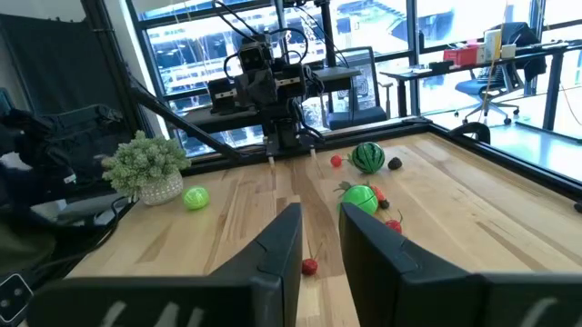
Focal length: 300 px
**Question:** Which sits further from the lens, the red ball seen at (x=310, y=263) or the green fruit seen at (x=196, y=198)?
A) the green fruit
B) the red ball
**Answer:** A

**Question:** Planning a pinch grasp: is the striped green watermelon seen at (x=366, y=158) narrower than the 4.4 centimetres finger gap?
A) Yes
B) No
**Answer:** B

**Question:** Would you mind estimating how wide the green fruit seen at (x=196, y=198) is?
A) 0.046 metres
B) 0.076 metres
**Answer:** A

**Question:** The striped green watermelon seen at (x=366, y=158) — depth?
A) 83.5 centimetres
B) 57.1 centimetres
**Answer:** B

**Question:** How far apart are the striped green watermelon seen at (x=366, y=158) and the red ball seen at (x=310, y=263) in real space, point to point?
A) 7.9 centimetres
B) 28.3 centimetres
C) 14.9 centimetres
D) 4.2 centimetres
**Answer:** B

